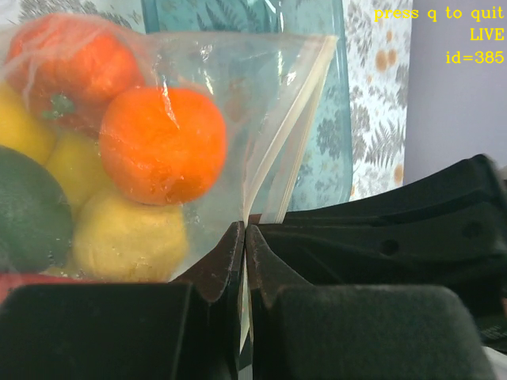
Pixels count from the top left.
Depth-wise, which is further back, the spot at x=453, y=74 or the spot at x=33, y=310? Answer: My answer is the spot at x=453, y=74.
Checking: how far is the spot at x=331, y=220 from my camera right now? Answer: Close to 16.3 cm.
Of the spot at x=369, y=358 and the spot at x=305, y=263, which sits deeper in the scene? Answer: It's the spot at x=305, y=263.
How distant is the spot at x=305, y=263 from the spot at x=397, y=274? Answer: Roughly 4.6 cm.
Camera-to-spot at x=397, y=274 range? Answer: About 14.8 cm.
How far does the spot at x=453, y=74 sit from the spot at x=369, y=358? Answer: I get 76.4 cm.
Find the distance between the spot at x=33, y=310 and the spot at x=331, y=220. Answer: Looks like 14.8 cm.
